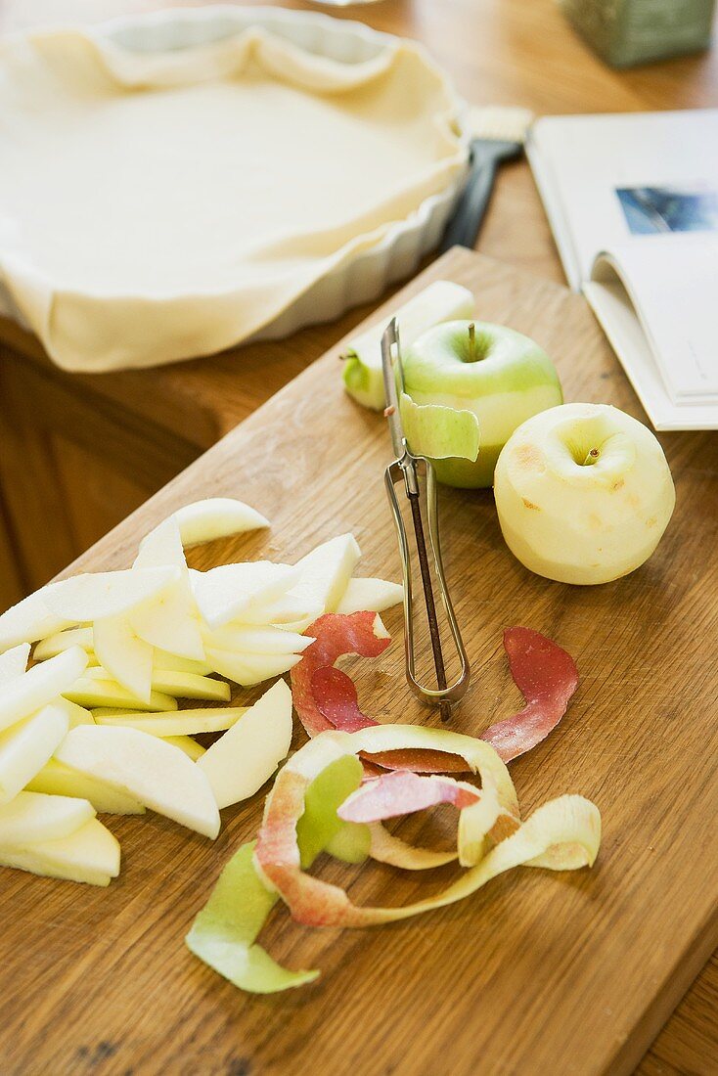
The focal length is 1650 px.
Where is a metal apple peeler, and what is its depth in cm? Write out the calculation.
Pixel: (414, 495)
Endpoints: (391, 321), (446, 718)
Size in pixels = sqrt((446 - 391)^2 + (718 - 321)^2) = 401 px
Actual size: about 15.3 cm
Depth = focal length * actual size / size in pixels = 1650 * 15.3 / 401 = 63.0 cm
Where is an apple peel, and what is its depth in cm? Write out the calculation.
Pixel: (332, 906)
Endpoints: (257, 841), (600, 838)
Size in pixels = sqrt((600 - 257)^2 + (841 - 838)^2) = 343 px
Actual size: about 11.3 cm
Depth = focal length * actual size / size in pixels = 1650 * 11.3 / 343 = 54.4 cm
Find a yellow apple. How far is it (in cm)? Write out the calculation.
Pixel: (582, 494)
Endpoints: (578, 404), (587, 582)
Size in pixels = sqrt((587 - 578)^2 + (582 - 404)^2) = 178 px
Actual size: about 6.8 cm
Depth = focal length * actual size / size in pixels = 1650 * 6.8 / 178 = 63.0 cm
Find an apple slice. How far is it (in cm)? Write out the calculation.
Pixel: (145, 773)
Endpoints: (68, 734), (217, 811)
Size in pixels = sqrt((217 - 68)^2 + (811 - 734)^2) = 168 px
Actual size: about 5.7 cm
Depth = focal length * actual size / size in pixels = 1650 * 5.7 / 168 = 56.0 cm
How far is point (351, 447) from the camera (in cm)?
71.0
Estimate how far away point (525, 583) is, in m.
0.648
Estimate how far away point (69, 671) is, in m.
0.576
